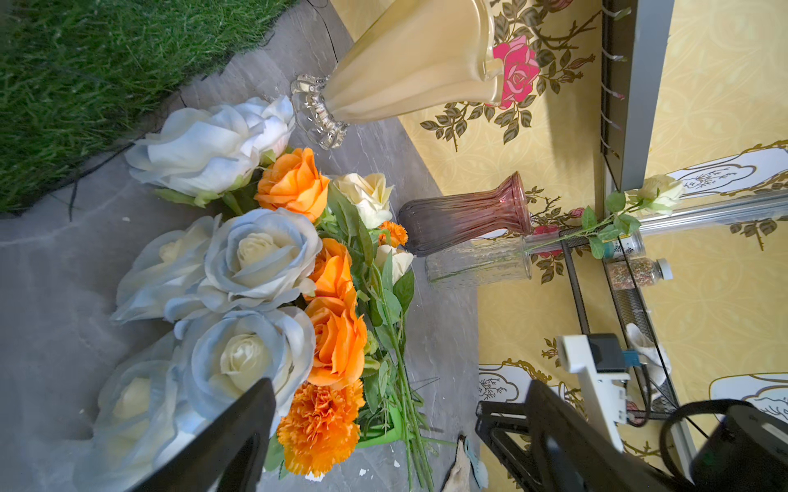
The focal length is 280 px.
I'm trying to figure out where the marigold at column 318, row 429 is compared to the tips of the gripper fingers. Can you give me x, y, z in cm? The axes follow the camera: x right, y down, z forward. -6.0, 8.9, 11.9
